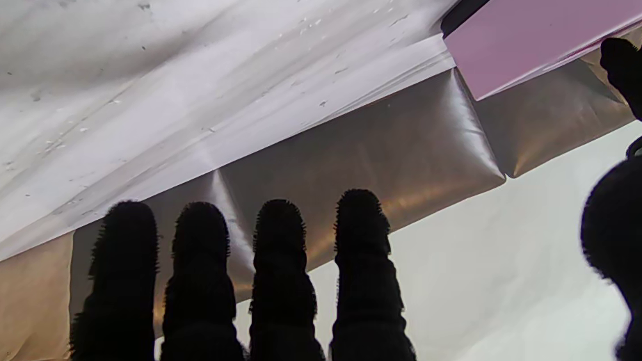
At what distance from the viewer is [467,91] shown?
62.3 centimetres

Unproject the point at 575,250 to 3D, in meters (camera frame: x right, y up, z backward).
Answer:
(0.376, -0.106, -0.615)

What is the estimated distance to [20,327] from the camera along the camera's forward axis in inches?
16.50

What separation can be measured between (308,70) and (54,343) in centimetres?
44.9

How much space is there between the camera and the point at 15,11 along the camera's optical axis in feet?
0.355

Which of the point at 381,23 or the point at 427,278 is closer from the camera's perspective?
the point at 381,23

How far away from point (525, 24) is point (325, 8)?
0.154 meters

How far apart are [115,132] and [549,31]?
288 millimetres

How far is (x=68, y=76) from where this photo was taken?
15.1 centimetres

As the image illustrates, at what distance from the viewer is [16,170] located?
0.664 ft

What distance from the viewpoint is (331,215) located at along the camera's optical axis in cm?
53.6

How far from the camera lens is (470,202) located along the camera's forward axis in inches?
23.35

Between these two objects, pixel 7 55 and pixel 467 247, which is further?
pixel 467 247

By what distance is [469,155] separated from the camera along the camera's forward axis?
0.605 m

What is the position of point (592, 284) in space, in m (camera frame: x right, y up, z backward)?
(0.397, -0.155, -0.609)

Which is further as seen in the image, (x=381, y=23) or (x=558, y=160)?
(x=558, y=160)

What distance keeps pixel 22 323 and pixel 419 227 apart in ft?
1.772
